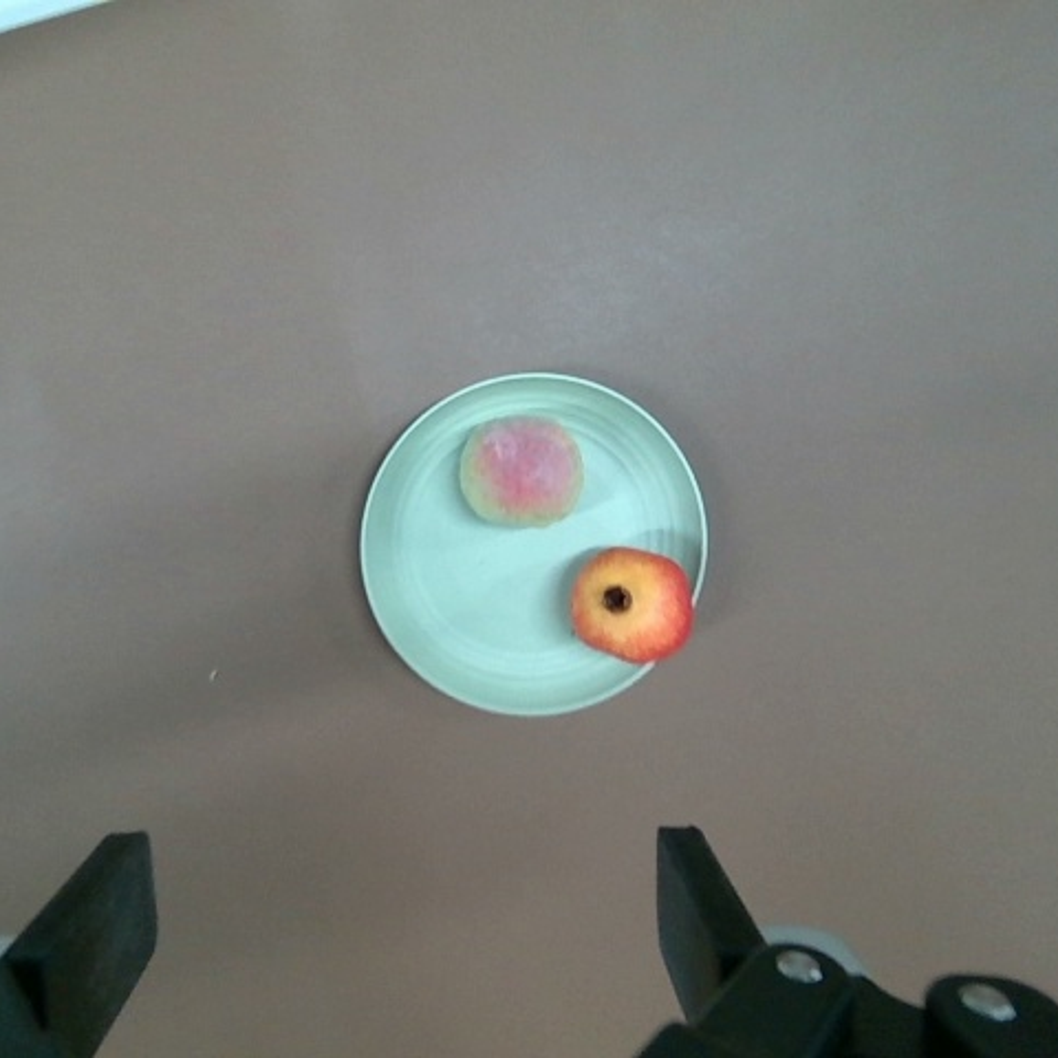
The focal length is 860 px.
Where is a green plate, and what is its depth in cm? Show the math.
Location: (468, 594)
Edge pixels: (437, 688), (623, 397)
Apparent size = sqrt((623 - 437)^2 + (688 - 397)^2) = 345 px
Physical size: about 22.9 cm
Depth = focal length * physical size / apparent size = 860 * 22.9 / 345 = 57.1 cm
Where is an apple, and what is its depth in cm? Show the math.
Location: (629, 600)
Edge pixels: (571, 605), (693, 605)
Apparent size = 693 - 571 = 122 px
Physical size: about 7.3 cm
Depth = focal length * physical size / apparent size = 860 * 7.3 / 122 = 51.5 cm
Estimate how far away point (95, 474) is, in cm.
56.9
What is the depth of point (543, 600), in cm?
58.2
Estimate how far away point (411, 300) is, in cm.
55.1
